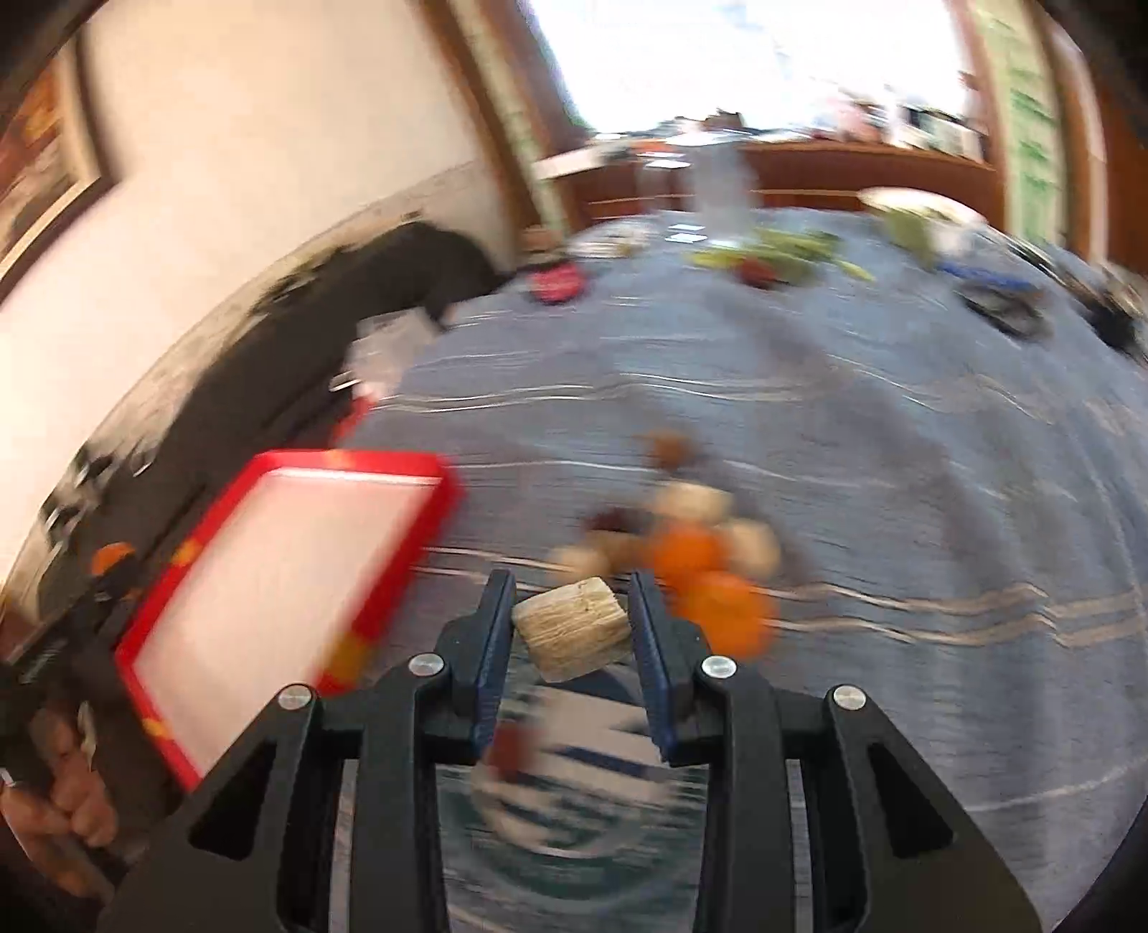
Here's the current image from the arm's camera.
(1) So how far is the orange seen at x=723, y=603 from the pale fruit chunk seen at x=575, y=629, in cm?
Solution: ~6.7 centimetres
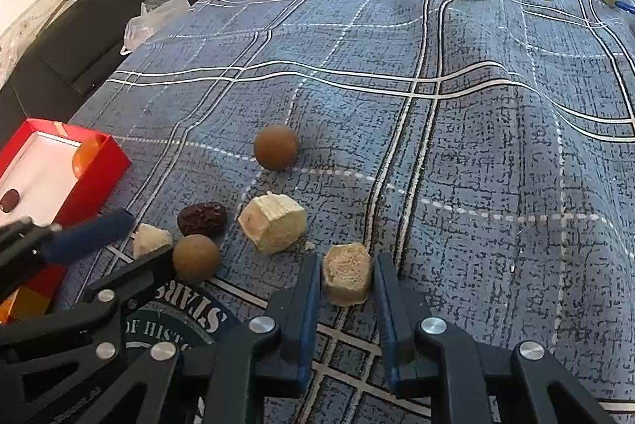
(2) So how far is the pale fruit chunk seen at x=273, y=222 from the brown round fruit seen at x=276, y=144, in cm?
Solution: ~4.8 centimetres
